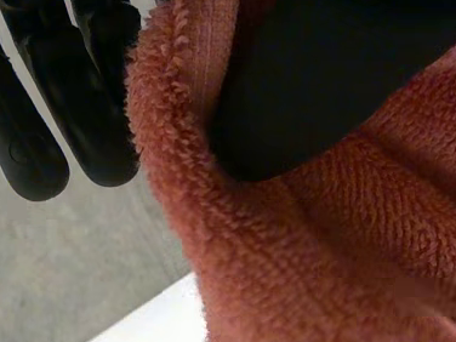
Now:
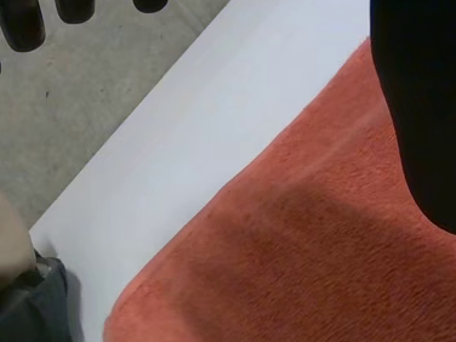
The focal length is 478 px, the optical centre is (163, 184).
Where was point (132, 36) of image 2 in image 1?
[114, 272]
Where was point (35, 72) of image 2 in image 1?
[19, 283]
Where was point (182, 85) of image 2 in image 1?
[142, 340]
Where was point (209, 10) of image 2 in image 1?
[187, 264]
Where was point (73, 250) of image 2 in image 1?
out of view
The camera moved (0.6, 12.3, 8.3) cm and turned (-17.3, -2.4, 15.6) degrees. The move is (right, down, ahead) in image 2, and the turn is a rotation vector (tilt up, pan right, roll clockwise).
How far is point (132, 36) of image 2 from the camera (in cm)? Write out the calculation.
Same point in image 1: (114, 272)
Lens distortion: small
Without the rotation = (114, 272) rotated by (17.3, 2.4, -15.6) degrees = (140, 135)
Parallax in y = 135 − 36 = 99 px
Pixels from centre = 135 − 184 = -49 px
Depth = (focal length × move down − pixels from centre × move ahead) / parallax = (478 × 12.3 − (-49) × 8.3) / 99 = (5879.4 − (-406.7)) / 99 = 6286.1 / 99 = 63.5 cm
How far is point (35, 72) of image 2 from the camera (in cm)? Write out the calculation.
Same point in image 1: (19, 283)
Lens distortion: small
Without the rotation = (19, 283) rotated by (17.3, 2.4, -15.6) degrees = (55, 170)
Parallax in y = 170 − 72 = 98 px
Pixels from centre = 170 − 184 = -14 px
Depth = (focal length × move down − pixels from centre × move ahead) / parallax = (478 × 12.3 − (-14) × 8.3) / 98 = (5879.4 − (-116.2)) / 98 = 5995.6 / 98 = 61.2 cm
